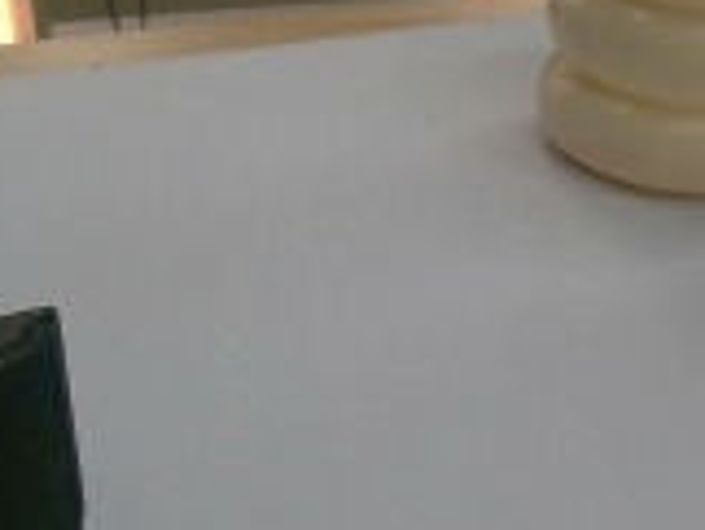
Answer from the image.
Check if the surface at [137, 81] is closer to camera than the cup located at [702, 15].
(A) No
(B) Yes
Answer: (A) No
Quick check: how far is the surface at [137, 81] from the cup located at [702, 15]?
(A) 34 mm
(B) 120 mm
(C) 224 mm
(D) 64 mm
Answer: (C) 224 mm
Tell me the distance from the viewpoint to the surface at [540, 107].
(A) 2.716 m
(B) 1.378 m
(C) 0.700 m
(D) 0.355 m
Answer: (D) 0.355 m
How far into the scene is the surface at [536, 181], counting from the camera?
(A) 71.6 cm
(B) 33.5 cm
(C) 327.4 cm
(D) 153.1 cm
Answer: (B) 33.5 cm
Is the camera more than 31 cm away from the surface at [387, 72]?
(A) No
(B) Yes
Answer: (B) Yes
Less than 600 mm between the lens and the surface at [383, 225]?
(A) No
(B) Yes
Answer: (B) Yes
